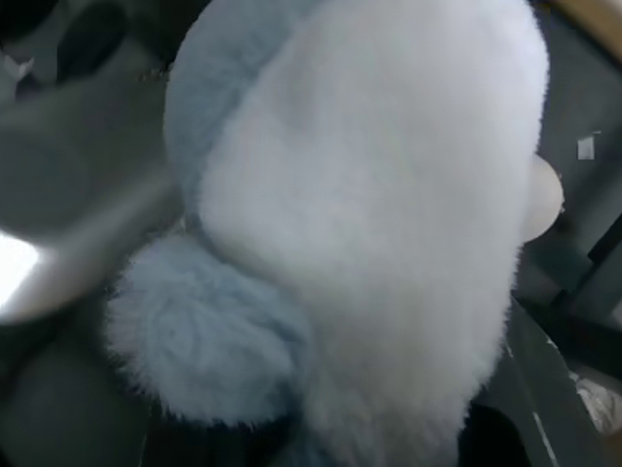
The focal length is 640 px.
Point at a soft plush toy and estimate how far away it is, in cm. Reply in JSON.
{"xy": [362, 178], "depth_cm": 5.9}
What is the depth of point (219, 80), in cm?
6.7
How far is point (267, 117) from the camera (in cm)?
6.1
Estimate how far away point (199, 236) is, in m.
0.06
